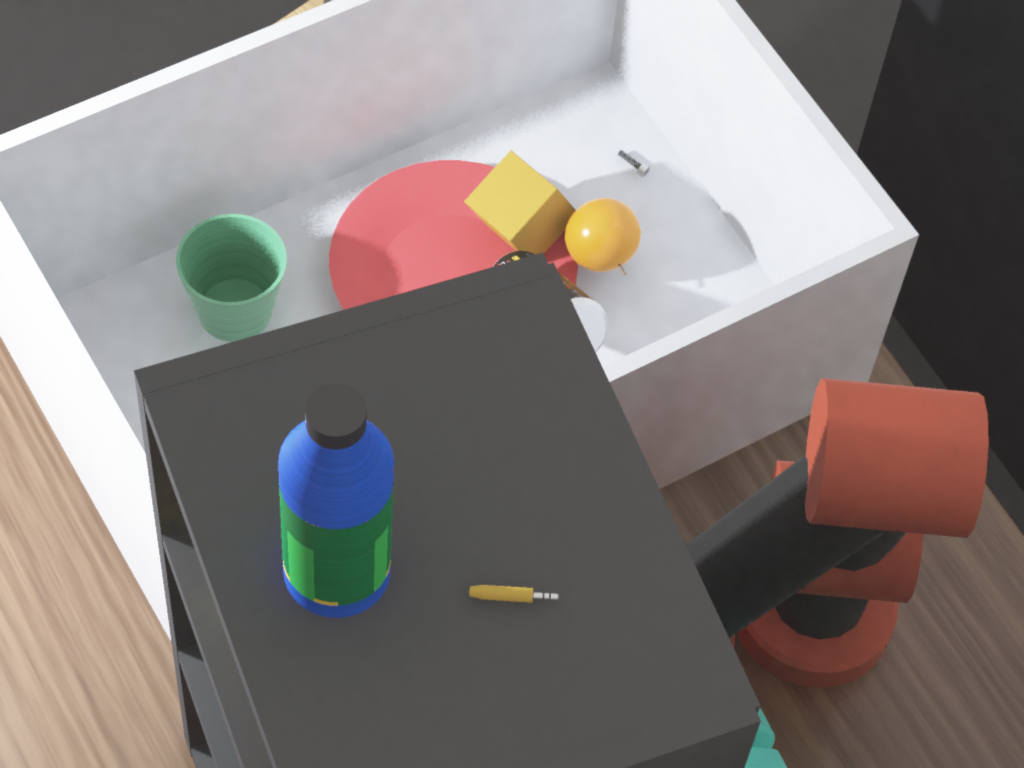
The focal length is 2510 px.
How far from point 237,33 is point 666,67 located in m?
0.998

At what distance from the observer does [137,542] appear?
1850 millimetres

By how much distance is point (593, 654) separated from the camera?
4.414 ft

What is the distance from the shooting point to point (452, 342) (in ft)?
4.733

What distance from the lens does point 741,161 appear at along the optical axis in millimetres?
2062

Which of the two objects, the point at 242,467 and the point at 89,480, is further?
the point at 89,480

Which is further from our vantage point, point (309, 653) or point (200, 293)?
point (200, 293)

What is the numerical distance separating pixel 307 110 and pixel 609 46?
310 millimetres

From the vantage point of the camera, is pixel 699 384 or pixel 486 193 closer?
pixel 699 384

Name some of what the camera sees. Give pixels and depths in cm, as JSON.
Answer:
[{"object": "plug", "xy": [508, 593], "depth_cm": 135.3}, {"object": "cup", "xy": [232, 274], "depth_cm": 206.7}]

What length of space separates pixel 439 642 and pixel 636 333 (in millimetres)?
762

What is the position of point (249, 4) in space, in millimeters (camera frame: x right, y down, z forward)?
(-315, -456, 3013)

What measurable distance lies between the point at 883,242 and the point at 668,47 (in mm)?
323

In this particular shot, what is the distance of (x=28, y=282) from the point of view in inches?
71.11

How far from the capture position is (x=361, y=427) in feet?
3.988

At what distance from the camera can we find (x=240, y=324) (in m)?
2.012

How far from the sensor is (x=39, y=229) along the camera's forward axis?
196.8 cm

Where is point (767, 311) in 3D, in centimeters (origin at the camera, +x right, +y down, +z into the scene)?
(18.7, -5.3, 183.8)
